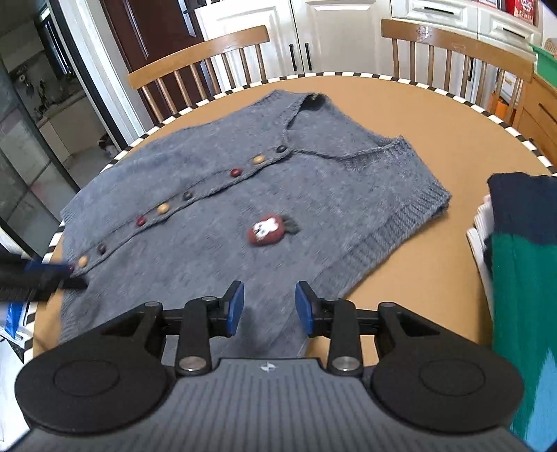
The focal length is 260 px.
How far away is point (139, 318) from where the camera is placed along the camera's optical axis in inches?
3.14

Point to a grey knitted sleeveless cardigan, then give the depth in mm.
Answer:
(223, 195), 278 mm

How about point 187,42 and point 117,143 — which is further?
point 117,143

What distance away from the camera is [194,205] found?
0.900 feet

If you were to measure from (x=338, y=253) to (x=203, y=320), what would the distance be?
15.7 cm

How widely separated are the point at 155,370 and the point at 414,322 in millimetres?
81

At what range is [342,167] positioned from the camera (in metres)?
0.273

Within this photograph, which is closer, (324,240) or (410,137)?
(324,240)

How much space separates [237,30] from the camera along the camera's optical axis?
2.985ft

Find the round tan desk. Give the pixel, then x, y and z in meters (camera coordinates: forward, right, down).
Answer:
(418,115), at (0.360, 0.255, -0.205)

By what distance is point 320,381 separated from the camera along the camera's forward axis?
5.1cm

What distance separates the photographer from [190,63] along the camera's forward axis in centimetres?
66.4

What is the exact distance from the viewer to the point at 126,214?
27.8cm

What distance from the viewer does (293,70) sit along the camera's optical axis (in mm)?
1033

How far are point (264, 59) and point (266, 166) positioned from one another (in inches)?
40.77

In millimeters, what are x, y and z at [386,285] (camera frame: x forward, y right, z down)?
(212, 103, 46)

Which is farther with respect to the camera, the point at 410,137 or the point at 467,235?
the point at 410,137

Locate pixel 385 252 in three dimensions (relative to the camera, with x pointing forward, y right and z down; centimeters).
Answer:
(21.3, 10.2, 1.7)

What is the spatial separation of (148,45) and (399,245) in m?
2.058
